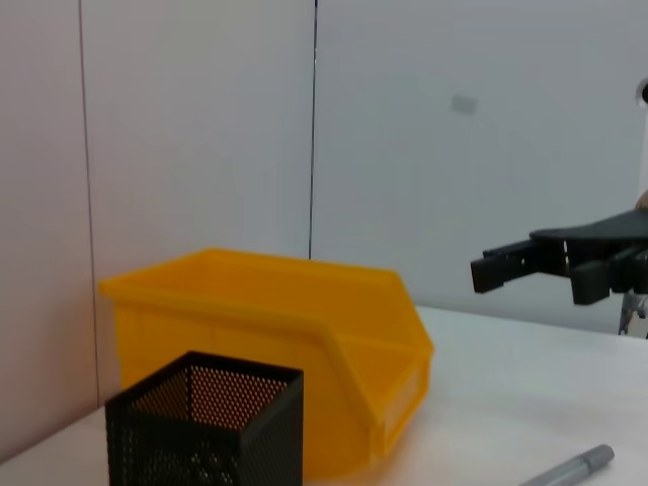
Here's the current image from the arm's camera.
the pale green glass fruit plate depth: No pale green glass fruit plate in this image.
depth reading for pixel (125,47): 50 centimeters.
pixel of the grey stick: (573,468)
